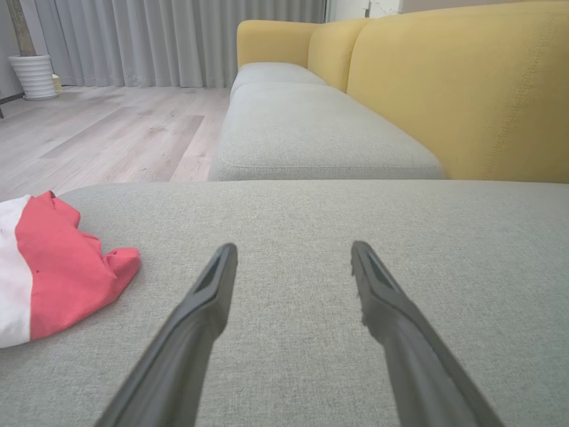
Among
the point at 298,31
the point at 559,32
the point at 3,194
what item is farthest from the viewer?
the point at 298,31

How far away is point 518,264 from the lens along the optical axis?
284 millimetres

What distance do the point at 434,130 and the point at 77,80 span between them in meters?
3.998

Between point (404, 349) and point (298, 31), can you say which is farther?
point (298, 31)

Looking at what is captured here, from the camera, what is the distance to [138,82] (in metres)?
3.420

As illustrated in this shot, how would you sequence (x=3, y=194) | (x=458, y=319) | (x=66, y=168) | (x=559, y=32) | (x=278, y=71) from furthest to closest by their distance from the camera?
(x=278, y=71)
(x=66, y=168)
(x=3, y=194)
(x=559, y=32)
(x=458, y=319)

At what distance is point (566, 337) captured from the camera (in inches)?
8.53

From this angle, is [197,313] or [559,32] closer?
[197,313]

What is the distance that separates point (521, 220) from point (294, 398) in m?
0.368

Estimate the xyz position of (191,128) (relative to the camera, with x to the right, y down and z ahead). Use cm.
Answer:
(-63.9, -57.9, 202.3)

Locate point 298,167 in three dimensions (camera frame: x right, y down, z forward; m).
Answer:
(0.030, -0.099, 0.627)

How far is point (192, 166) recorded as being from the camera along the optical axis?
1460 mm

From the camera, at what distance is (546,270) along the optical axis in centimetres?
27.8

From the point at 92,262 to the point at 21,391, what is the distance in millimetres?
97

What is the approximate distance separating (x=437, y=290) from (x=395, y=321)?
0.218 m

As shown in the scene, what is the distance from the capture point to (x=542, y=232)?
33.8 cm

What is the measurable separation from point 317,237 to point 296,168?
0.333m

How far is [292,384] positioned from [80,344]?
15.9 centimetres

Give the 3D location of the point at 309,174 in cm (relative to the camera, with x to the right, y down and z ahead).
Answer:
(5.5, -8.6, 63.5)

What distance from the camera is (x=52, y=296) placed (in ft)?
0.741

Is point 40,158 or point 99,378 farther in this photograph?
point 40,158

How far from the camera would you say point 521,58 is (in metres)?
0.543

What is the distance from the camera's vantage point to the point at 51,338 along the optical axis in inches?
8.37
